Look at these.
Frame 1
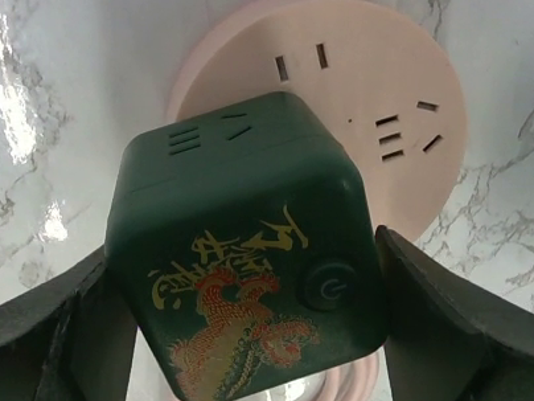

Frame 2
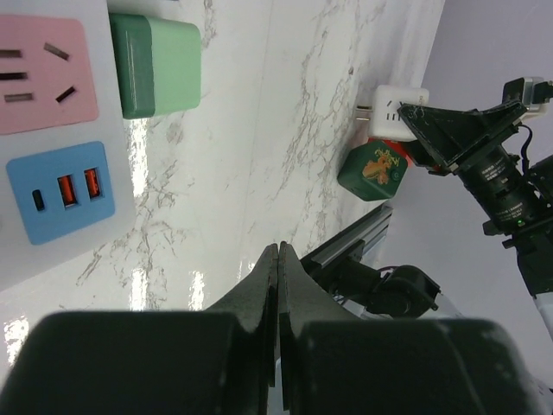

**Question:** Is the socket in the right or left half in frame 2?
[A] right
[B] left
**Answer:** [B] left

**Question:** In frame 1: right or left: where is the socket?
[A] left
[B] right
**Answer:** [B] right

